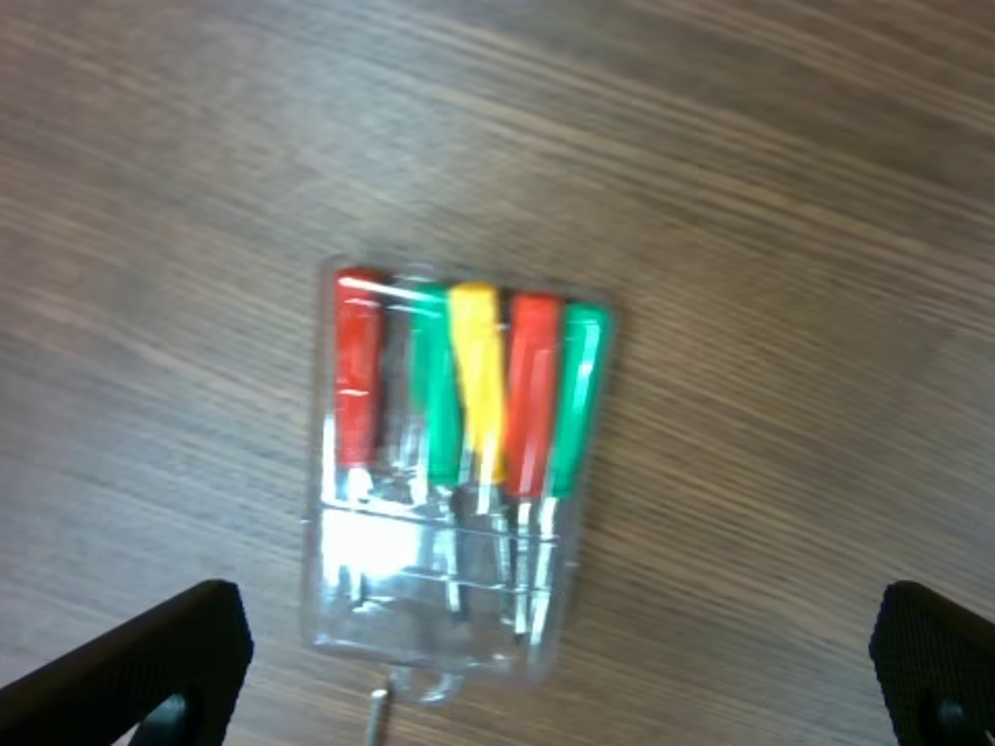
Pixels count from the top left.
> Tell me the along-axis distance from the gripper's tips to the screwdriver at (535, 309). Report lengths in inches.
3.3 inches.
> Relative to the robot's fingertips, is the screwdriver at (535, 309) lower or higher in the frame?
Higher.
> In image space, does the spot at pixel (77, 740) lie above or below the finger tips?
Below.
